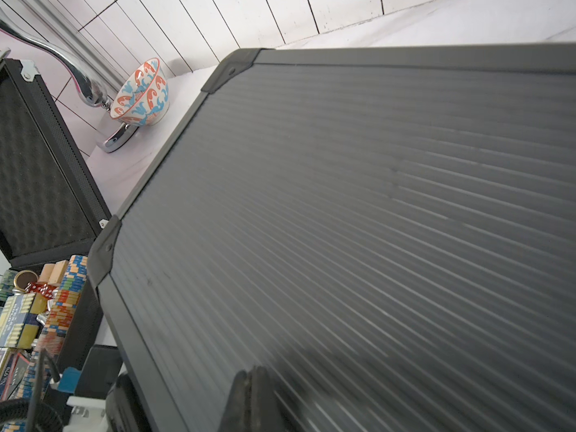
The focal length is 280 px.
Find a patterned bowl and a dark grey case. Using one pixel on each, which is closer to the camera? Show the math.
Patterned bowl: pixel (139, 105), depth: about 48.5 cm
Dark grey case: pixel (382, 227), depth: about 10.1 cm
Compare the depths: 10.1 < 48.5
Closer to the camera: dark grey case
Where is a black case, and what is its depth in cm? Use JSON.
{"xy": [5, 148], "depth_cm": 37.5}
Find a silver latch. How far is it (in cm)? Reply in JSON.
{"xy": [28, 64], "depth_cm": 32.2}
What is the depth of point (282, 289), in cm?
11.2
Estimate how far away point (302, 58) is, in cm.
17.2
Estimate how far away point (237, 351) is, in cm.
11.1
